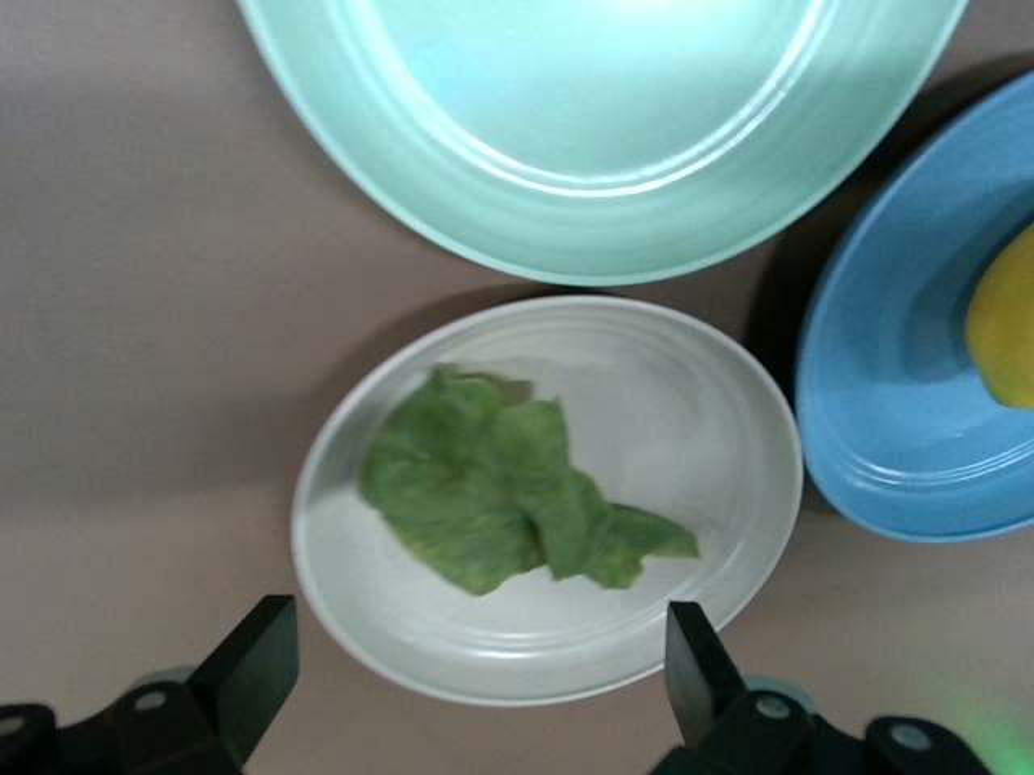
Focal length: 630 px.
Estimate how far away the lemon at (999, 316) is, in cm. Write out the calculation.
Real span ~ 5.5 cm
Edges: (999, 254), (999, 401)
Span in the image = 401 - 254 = 147 px
Depth = focal length * real span / span in the image = 630 * 5.5 / 147 = 23.6 cm
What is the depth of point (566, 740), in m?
0.345
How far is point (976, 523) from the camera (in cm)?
27.9
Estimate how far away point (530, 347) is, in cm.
22.2
